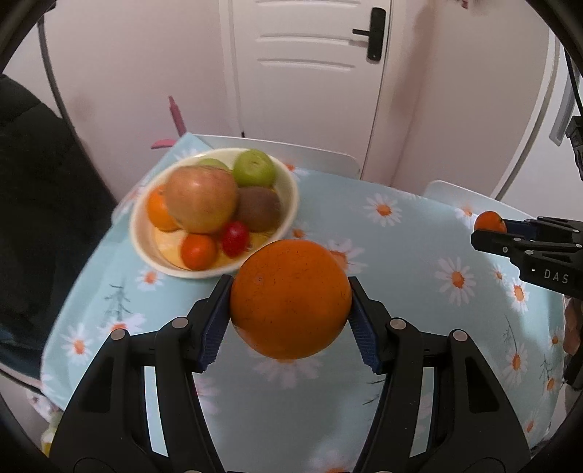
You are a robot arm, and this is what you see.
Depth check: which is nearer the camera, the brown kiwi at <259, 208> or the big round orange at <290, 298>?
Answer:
the big round orange
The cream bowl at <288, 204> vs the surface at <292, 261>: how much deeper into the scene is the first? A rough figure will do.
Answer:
140 mm
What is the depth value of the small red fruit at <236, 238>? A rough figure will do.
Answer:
204 mm
